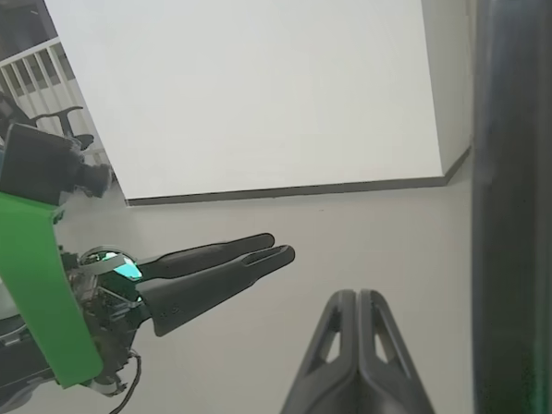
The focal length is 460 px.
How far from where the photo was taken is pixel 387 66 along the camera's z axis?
1.541 metres

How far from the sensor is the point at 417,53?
1.504m

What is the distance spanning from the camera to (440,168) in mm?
1695

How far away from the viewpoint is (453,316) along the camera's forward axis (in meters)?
0.905
